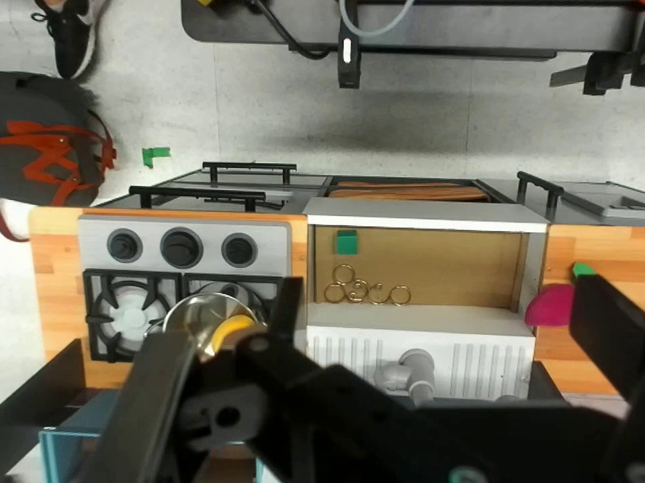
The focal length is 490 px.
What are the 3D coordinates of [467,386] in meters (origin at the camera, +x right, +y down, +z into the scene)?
(0.213, 0.215, 0.713)

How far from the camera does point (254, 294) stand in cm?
70.0

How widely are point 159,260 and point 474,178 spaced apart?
0.804 meters

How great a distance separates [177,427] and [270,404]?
0.021 metres

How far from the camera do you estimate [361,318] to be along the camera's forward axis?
0.754 metres

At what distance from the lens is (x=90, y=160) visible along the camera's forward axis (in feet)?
3.887

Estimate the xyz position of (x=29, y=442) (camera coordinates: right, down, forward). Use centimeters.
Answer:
(-37.3, 25.8, 65.5)

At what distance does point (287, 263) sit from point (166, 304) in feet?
0.596

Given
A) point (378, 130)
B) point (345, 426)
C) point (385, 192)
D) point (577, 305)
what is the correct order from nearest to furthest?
1. point (345, 426)
2. point (577, 305)
3. point (385, 192)
4. point (378, 130)

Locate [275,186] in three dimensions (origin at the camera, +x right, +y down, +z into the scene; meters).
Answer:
(-0.092, -0.109, 0.990)

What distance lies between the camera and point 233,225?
691 mm

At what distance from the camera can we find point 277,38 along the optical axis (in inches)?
19.16

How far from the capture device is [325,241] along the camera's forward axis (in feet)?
2.593

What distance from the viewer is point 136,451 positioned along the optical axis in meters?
0.083

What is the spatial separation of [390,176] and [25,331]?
111.6cm

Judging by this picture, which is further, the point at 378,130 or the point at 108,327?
the point at 378,130

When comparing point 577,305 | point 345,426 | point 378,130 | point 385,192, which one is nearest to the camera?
point 345,426

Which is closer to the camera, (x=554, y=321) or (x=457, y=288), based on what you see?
(x=554, y=321)

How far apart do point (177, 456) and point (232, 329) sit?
22.36 inches

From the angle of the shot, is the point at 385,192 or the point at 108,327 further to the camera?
the point at 385,192

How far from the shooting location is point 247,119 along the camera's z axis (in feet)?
4.053

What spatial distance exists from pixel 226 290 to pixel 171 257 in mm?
88

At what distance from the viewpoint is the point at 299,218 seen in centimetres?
70.2
